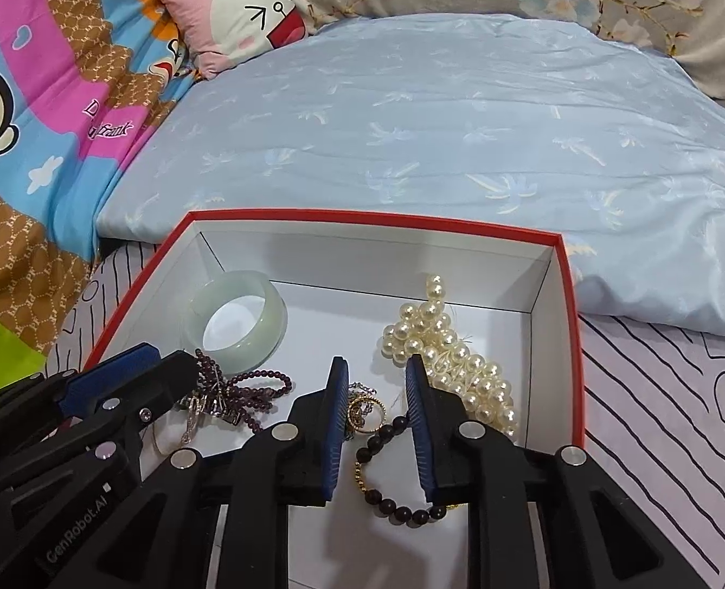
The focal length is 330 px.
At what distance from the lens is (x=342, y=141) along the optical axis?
0.275 meters

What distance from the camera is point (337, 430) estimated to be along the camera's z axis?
0.085m

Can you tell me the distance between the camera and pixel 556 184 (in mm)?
204

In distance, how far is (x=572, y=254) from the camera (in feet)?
0.534

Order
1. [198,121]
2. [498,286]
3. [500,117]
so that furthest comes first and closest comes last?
[198,121] > [500,117] > [498,286]

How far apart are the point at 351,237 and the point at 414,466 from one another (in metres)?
0.123

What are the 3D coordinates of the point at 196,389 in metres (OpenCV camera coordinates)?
(-0.092, 0.053, 0.165)

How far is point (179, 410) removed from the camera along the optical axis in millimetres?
181

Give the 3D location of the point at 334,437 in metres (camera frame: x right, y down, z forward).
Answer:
(-0.007, 0.037, 0.082)

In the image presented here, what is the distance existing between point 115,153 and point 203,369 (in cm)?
37.0

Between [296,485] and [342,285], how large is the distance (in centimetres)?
15.6

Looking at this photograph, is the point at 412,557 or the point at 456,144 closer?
the point at 412,557

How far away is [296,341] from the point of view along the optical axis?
20.2cm

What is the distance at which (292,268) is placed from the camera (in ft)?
0.702

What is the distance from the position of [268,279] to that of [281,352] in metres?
0.047

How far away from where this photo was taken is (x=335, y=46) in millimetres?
541

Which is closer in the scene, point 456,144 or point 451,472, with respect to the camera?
point 451,472

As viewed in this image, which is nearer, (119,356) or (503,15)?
(119,356)

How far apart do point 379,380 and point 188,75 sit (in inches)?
28.87

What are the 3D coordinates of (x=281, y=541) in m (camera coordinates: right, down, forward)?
(-0.016, 0.047, 0.050)

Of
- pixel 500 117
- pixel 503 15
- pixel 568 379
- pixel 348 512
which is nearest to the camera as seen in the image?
pixel 568 379

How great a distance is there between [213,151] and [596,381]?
385 millimetres

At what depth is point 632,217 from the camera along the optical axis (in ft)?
0.577
